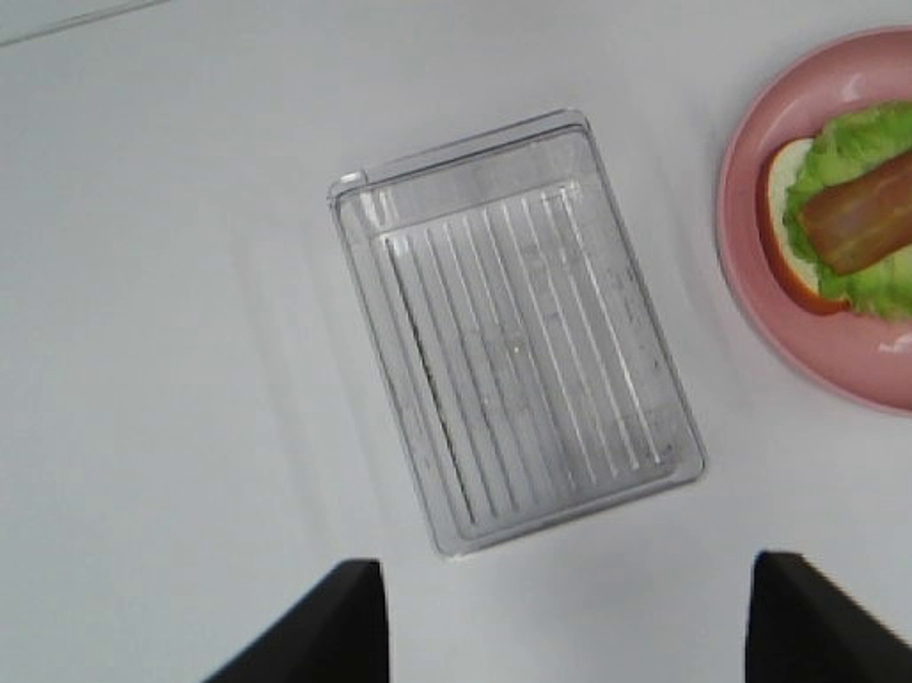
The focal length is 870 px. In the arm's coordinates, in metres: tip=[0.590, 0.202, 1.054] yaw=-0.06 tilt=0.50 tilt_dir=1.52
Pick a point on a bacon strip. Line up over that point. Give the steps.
Bacon strip: at (861, 220)
Spot straight below the gripper: (552, 537)
Offset right in the image ≈ 0.153 m
Offset up in the image ≈ 0.159 m
Image right, in the arm's axes = (cos(yaw), sin(yaw)) = (cos(-0.06), sin(-0.06)) = (0.998, -0.060)
Image up, in the arm's axes = (-sin(yaw), cos(yaw)) = (0.060, 0.998)
Move = offset right × image right + offset up × image up = 0.153 × (0.998, -0.060) + 0.159 × (0.060, 0.998) = (0.162, 0.150) m
New position = tip + move = (0.590, 0.202) + (0.162, 0.150) = (0.752, 0.352) m
Length of the move = √(0.162² + 0.150²) = 0.221 m
Lined up already (within 0.02 m)? 0.221 ≥ 0.02, so no
